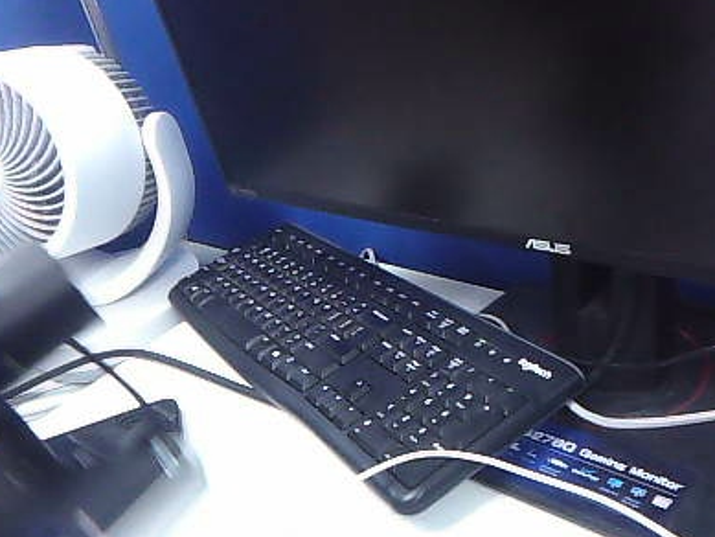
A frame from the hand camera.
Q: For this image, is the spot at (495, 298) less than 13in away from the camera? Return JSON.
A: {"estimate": false}
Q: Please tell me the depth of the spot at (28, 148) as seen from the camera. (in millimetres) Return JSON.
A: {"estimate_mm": 772}
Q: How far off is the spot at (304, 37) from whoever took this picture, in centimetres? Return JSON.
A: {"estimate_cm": 52.9}
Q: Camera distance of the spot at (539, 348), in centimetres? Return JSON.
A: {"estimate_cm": 56.2}
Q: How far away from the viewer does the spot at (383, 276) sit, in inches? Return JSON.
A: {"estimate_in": 28.0}
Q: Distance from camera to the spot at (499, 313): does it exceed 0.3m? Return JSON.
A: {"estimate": true}
